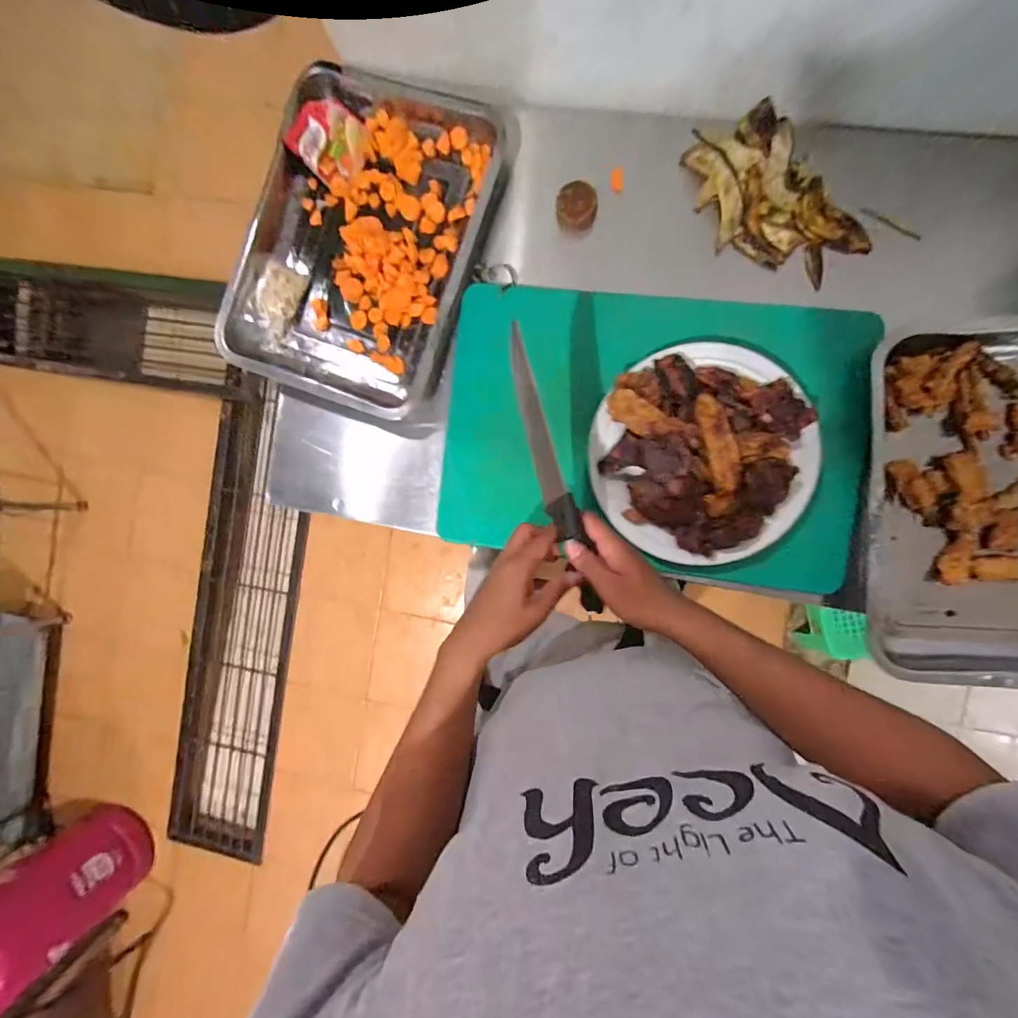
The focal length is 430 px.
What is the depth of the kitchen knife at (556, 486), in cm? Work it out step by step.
Opposite edges: (511, 331), (603, 610)
Real size across the view ≈ 26.4 cm
Size in the image = √((603 - 511)² + (610 - 331)²) = 294 px
Depth = focal length × real size / size in the image = 430 × 26.4 / 294 = 38.6 cm
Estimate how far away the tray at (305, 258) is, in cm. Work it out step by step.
Opposite edges: (420, 87), (316, 400)
Real size across the view ≈ 37.5 cm
Size in the image = √((420 - 316)² + (400 - 87)²) = 330 px
Depth = focal length × real size / size in the image = 430 × 37.5 / 330 = 48.9 cm
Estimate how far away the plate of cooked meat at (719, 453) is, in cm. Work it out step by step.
Opposite edges: (588, 453), (821, 453)
Real size across the view ≈ 23.3 cm
Size in the image = 821 - 588 = 233 px
Depth = focal length × real size / size in the image = 430 × 23.3 / 233 = 43.0 cm
